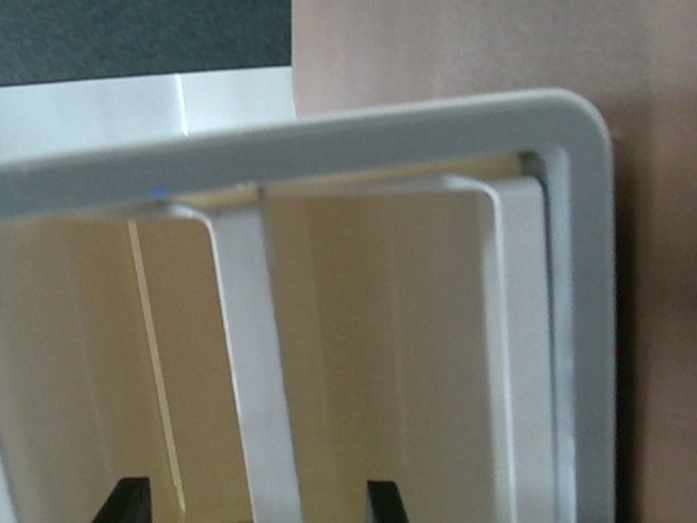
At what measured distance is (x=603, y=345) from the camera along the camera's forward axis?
0.16 meters

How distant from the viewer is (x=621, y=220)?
165 mm

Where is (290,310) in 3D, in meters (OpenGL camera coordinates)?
(-0.014, -0.012, -0.156)

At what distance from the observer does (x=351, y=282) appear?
0.615ft

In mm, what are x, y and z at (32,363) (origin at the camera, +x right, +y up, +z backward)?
(-80, -26, -155)

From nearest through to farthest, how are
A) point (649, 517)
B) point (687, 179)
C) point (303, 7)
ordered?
1. point (687, 179)
2. point (649, 517)
3. point (303, 7)

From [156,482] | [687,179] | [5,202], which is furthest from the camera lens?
[156,482]

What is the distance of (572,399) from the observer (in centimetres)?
16.0

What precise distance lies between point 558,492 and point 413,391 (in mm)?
51

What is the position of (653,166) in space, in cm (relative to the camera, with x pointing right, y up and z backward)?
(6.9, 2.1, -15.3)

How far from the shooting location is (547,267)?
15.9 cm

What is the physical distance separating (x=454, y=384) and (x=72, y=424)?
11.0 centimetres

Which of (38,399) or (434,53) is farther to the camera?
(434,53)

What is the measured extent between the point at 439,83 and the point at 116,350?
164 millimetres

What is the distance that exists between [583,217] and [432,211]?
0.123ft

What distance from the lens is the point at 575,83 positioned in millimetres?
179

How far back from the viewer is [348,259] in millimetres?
184

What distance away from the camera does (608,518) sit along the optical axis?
0.548 ft

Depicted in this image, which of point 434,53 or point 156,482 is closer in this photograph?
point 156,482

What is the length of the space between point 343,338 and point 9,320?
9.1 cm

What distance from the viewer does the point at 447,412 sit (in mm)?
195

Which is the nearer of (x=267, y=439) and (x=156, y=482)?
(x=267, y=439)

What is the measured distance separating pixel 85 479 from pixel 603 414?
0.463 feet
